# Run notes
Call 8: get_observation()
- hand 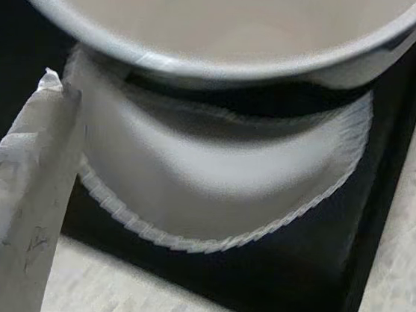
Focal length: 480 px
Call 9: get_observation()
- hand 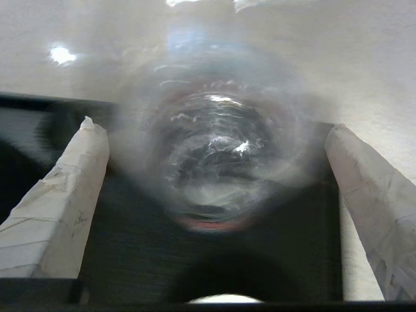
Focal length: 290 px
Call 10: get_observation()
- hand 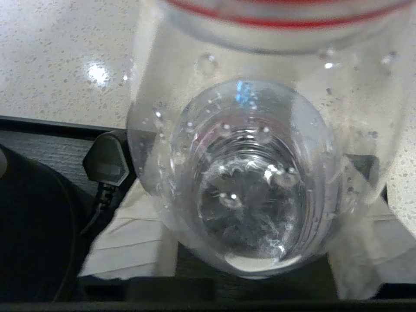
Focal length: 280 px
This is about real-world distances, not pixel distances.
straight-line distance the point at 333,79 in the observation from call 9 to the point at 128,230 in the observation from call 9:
19.3 centimetres
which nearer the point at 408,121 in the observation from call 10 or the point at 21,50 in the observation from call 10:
The point at 408,121 in the observation from call 10
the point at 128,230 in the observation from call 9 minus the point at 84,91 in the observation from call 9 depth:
-4.1 centimetres
